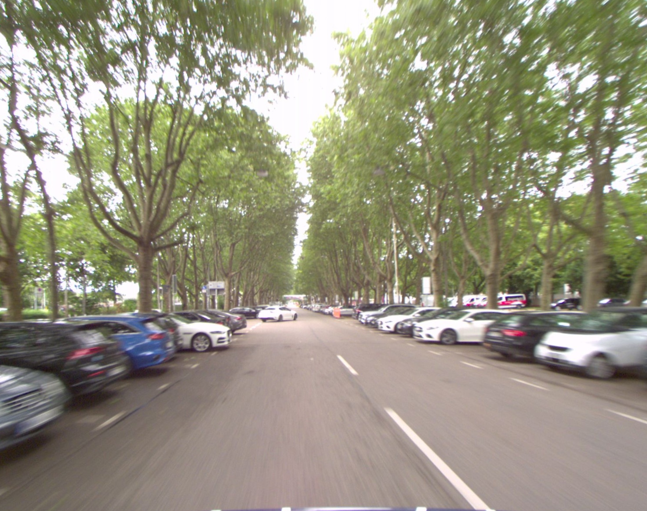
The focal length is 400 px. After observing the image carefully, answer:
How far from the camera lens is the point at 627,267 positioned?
158 ft

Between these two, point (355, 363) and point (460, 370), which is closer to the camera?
point (460, 370)

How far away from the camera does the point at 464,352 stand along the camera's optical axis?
14.1m

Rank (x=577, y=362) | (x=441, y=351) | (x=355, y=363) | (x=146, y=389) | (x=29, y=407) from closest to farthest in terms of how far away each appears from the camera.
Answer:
(x=29, y=407) < (x=146, y=389) < (x=577, y=362) < (x=355, y=363) < (x=441, y=351)

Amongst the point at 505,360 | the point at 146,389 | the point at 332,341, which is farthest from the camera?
the point at 332,341

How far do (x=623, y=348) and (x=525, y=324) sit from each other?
2.36 meters

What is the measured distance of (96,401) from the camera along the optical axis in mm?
6762

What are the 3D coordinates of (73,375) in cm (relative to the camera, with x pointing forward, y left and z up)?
(544, 373, -175)

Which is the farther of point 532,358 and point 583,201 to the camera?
point 583,201

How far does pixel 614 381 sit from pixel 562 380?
1168 millimetres

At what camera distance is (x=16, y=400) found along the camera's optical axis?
3.92m

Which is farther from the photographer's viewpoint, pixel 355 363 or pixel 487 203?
pixel 487 203

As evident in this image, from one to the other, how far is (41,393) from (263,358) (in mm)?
7712

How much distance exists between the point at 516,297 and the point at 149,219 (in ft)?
201

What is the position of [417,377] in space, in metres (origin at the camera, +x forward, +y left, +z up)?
(9.13, -2.11, -2.80)

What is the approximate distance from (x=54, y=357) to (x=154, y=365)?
285cm

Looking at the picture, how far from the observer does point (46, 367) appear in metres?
5.47

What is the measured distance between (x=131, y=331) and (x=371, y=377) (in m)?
5.51

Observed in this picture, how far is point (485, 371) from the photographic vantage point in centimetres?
1024

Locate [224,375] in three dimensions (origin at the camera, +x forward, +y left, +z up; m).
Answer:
(9.18, 2.43, -2.88)

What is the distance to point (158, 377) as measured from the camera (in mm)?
9013

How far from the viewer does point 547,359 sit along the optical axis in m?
9.65

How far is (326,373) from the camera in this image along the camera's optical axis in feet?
31.1
